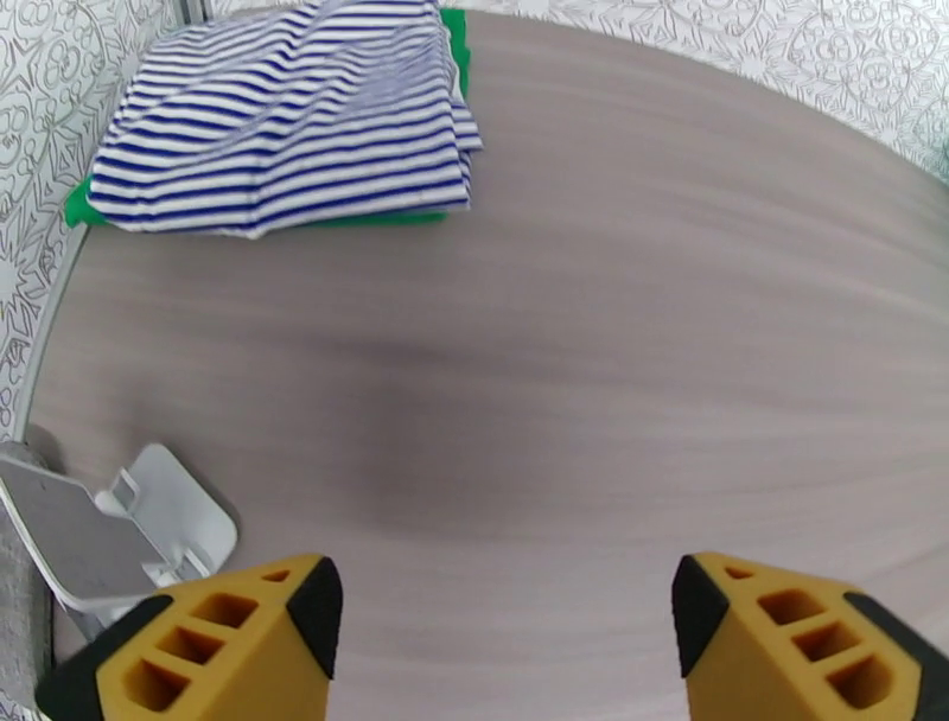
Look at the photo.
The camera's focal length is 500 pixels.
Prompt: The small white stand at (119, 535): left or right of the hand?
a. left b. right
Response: a

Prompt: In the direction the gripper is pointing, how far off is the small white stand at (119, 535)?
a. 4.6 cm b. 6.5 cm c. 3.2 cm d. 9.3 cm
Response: a

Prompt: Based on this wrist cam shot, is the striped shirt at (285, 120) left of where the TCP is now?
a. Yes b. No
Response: a

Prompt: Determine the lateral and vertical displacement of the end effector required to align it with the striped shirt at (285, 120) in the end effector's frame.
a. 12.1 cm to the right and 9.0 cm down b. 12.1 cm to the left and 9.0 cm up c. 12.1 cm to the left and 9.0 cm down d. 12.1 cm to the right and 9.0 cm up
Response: b

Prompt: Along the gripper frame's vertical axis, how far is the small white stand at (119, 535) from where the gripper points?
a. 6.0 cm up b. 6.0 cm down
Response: b

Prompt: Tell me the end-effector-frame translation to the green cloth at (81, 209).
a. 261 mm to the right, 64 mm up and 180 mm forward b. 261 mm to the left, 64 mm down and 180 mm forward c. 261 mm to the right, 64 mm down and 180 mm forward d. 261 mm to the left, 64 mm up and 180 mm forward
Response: d

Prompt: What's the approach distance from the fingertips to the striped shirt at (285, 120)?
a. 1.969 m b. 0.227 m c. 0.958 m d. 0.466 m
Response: b

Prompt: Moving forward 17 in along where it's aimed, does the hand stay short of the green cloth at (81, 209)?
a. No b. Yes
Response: a

